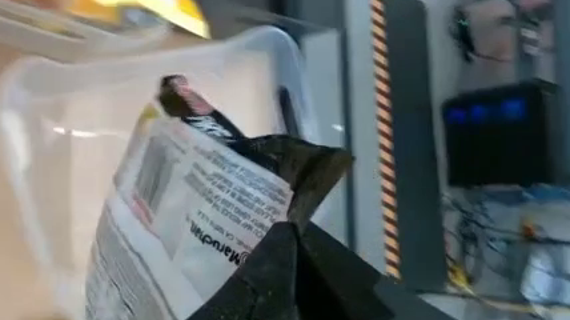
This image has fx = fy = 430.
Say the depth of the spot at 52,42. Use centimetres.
Along the camera's viewing axis, the spot at 52,42 is 25.2 centimetres out.
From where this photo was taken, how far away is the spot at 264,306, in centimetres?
The distance between the lens and the spot at 264,306 is 6.4 centimetres.
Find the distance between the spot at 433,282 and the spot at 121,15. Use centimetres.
The spot at 121,15 lies at a distance from the spot at 433,282 of about 216.8 centimetres.
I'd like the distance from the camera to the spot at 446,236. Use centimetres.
Relative to the camera, the spot at 446,236 sits at a depth of 224.2 centimetres.
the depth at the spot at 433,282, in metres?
Measured from the camera, the spot at 433,282 is 2.109 metres away.
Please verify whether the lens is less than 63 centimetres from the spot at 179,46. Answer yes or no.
yes
